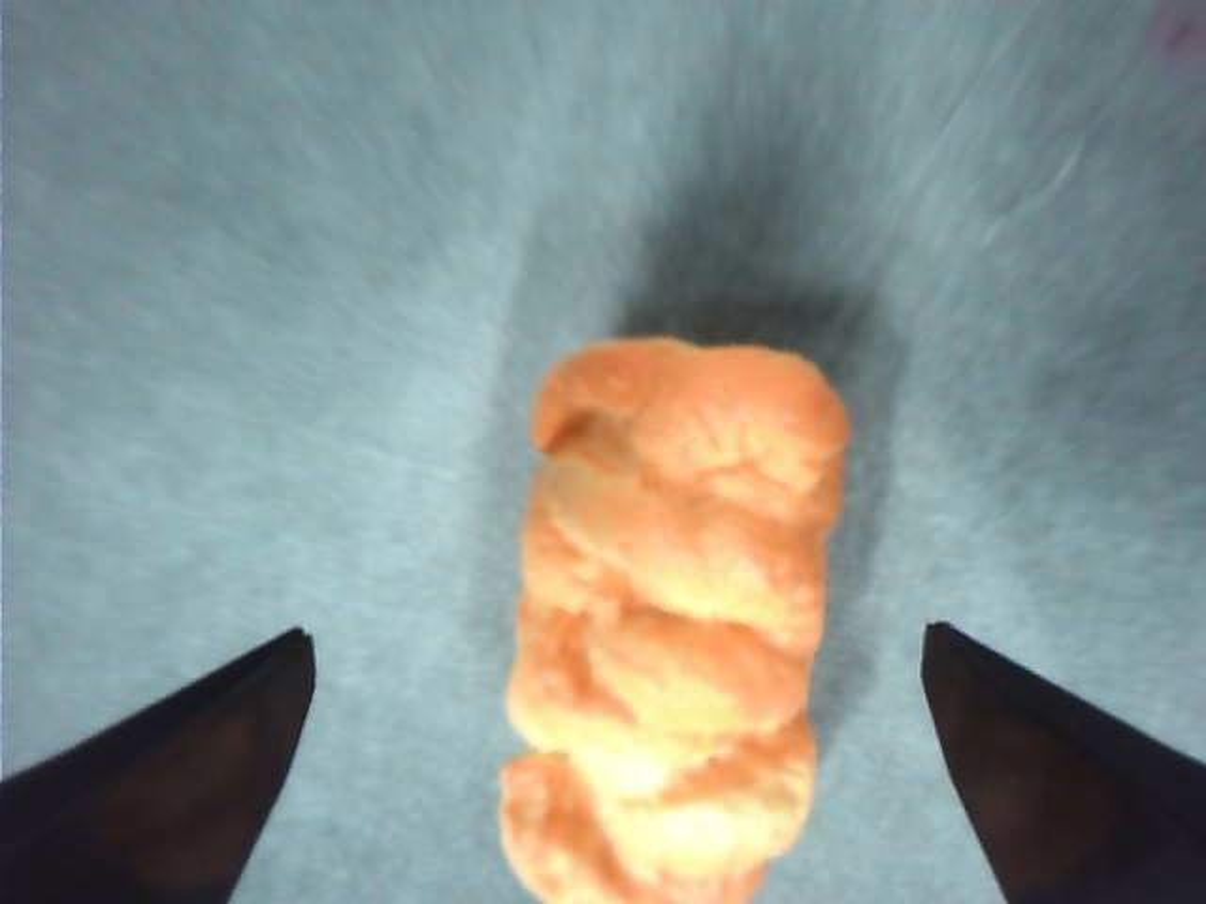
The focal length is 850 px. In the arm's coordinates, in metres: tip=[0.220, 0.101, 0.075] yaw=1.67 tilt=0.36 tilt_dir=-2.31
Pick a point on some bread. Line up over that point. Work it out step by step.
Bread: pixel (684, 509)
Going straight down, the gripper lands at: (649, 618)
Offset right in the picture ≈ 0.005 m
Offset up in the picture ≈ 0.019 m
Picture right, in the arm's axes = (cos(yaw), sin(yaw)) = (cos(1.67), sin(1.67)) = (-0.099, 0.995)
Picture up, in the arm's axes = (-sin(yaw), cos(yaw)) = (-0.995, -0.099)
Move = offset right · picture right + offset up · picture up = 0.005 · (-0.099, 0.995) + 0.019 · (-0.995, -0.099) = (-0.019, 0.003) m
New position = tip + move = (0.220, 0.101) + (-0.019, 0.003) = (0.201, 0.104) m
Length of the move = √((-0.019)² + 0.003²) = 0.019 m
Lined up to begin with (within 0.02 m)? 0.019 < 0.02, so yes
